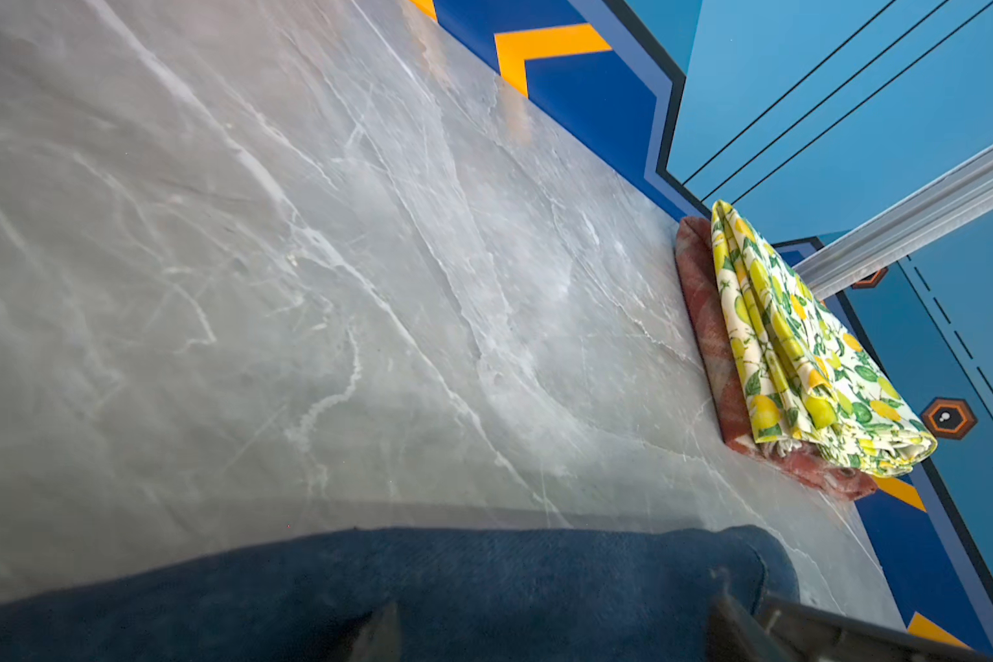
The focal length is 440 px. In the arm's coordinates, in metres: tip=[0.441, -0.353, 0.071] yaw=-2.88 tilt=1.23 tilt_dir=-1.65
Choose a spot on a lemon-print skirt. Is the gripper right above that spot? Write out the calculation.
Lemon-print skirt: at (819, 393)
Spot straight below the gripper: (427, 649)
Error right in the image: about 0.221 m
Error up in the image: about 0.144 m
Image right, in the arm's axes = (cos(yaw), sin(yaw)) = (cos(-2.88), sin(-2.88)) = (-0.966, -0.259)
Image up, in the arm's axes = (-sin(yaw), cos(yaw)) = (0.259, -0.966)
Move = error right * image right + error up * image up = 0.221 * (-0.966, -0.259) + 0.144 * (0.259, -0.966) = (-0.176, -0.196) m
Target = tip + move = (0.441, -0.353) + (-0.176, -0.196) = (0.265, -0.549) m
Distance to move = sqrt((-0.176)^2 + (-0.196)^2) = 0.263 m
Lined up (within 0.02 m)? 0.263 >= 0.02, so no
